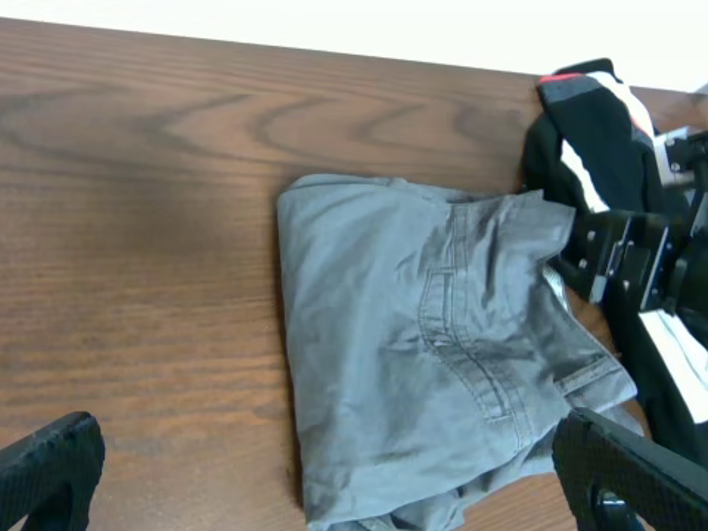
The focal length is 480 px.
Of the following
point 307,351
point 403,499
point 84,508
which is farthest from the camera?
point 307,351

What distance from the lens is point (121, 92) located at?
0.386 meters

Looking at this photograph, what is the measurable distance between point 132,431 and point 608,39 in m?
0.705

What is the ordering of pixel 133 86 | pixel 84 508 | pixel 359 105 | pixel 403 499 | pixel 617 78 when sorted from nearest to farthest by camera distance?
1. pixel 84 508
2. pixel 403 499
3. pixel 133 86
4. pixel 359 105
5. pixel 617 78

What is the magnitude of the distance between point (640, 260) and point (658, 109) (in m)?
0.578

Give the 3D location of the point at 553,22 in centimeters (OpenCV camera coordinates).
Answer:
(23.5, -28.7, 57.4)

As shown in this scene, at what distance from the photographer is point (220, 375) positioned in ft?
1.095

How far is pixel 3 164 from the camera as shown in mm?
325

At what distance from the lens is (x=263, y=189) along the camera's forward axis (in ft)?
1.340

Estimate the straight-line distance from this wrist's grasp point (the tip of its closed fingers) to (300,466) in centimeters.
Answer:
26.3

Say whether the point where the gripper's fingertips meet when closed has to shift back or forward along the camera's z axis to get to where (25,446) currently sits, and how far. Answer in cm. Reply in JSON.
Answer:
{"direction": "back", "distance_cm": 2.3}

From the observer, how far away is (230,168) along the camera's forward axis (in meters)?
0.403

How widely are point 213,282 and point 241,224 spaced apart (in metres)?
0.056

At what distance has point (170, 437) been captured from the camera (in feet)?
1.001

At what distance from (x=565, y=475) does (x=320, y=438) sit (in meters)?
0.236

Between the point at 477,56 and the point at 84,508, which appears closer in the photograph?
the point at 84,508

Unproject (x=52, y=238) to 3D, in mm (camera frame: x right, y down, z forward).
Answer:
(-209, -19, 320)

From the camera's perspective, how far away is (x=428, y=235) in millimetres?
407

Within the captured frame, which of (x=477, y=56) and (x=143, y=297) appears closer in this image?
(x=143, y=297)

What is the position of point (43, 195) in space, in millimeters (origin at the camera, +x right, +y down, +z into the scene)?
(-222, -50, 329)

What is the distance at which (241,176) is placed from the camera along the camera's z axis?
0.404m

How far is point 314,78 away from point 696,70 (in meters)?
0.664

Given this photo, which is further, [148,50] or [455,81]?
[455,81]

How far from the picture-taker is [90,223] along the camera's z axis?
336 millimetres

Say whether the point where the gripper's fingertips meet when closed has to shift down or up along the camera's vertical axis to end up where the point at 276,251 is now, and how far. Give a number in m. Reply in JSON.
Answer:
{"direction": "up", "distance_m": 0.045}

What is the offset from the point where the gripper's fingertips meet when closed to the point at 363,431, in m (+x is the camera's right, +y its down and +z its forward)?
(0.011, 0.074, 0.218)
